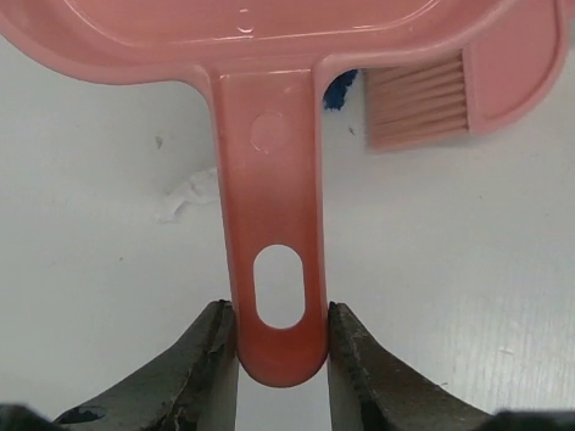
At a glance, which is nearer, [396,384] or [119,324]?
[396,384]

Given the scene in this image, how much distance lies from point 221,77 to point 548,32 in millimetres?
219

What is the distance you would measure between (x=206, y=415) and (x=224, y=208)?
0.058 m

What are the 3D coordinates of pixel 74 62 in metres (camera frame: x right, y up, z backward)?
(-0.049, 0.035, -0.123)

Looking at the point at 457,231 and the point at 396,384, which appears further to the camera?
the point at 457,231

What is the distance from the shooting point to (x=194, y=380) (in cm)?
8.7

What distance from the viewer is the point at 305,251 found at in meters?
0.128

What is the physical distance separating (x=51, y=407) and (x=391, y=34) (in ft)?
1.098

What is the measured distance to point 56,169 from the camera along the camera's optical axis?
15.35 inches

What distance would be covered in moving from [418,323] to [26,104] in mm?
331

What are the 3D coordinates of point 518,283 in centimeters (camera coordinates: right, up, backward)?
(13.2, -3.9, -29.9)

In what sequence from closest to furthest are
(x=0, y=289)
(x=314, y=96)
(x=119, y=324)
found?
(x=314, y=96)
(x=119, y=324)
(x=0, y=289)

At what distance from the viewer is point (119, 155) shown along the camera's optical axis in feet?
1.246

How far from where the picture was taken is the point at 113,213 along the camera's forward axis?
0.370m

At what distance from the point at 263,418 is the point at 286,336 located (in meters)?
0.205

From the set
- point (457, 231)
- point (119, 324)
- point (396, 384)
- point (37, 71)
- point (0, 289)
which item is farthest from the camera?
point (37, 71)

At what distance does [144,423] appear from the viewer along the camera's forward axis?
6.5 cm

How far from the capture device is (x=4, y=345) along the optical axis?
0.368 m

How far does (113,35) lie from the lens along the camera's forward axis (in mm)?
132

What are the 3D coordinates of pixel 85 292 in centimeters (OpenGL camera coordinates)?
(-13.9, -5.3, -36.2)

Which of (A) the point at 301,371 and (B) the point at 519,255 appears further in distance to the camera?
(B) the point at 519,255

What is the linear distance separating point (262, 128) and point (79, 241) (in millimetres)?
287

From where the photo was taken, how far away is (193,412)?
7.3cm
